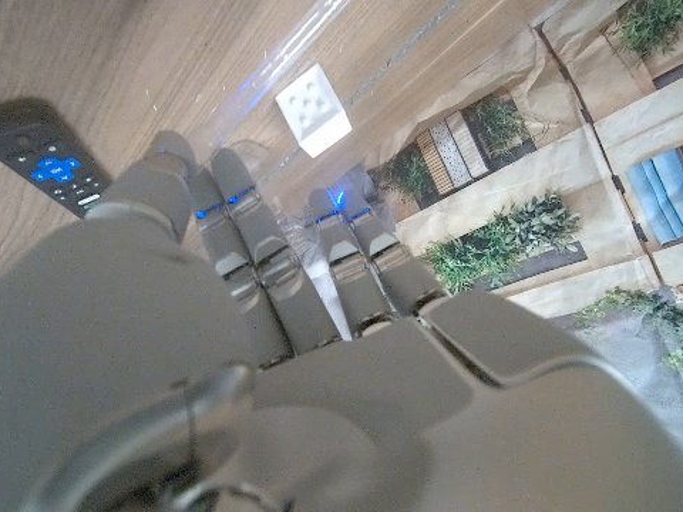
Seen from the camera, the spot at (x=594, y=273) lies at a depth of 56.1cm.
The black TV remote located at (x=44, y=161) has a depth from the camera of 19.4cm.
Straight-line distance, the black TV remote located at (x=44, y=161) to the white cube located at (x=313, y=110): 21.6cm.
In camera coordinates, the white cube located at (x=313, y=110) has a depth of 31.2cm.
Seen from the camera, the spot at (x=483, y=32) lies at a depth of 47.9cm.
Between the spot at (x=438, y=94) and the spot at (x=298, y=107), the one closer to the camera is the spot at (x=298, y=107).
